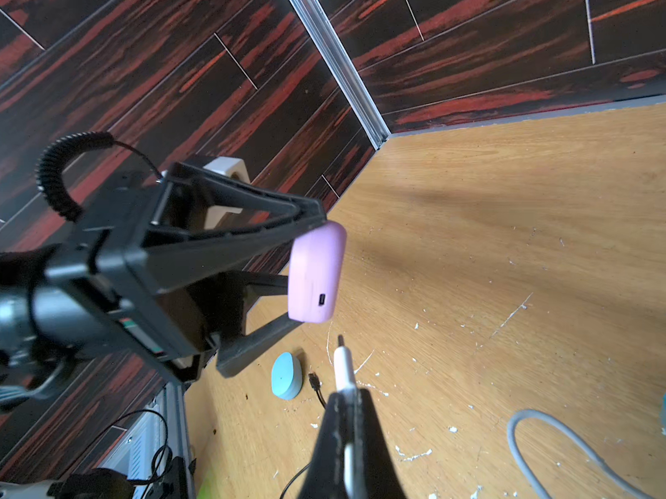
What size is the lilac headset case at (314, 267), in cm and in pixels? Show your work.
True size ≈ 4.8 cm
Edge pixels: (305, 321), (322, 225)
Apparent size = √((322 - 305)² + (321 - 225)²) = 97 px
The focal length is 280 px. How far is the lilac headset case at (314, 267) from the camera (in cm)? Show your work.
Distance = focal length · true size / apparent size = 280 · 4.8 / 97 = 13.9 cm
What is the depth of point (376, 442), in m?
0.068
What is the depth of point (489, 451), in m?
0.228
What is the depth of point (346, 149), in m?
0.739
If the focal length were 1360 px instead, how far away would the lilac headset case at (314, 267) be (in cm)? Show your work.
Distance = focal length · true size / apparent size = 1360 · 4.8 / 97 = 67.3 cm
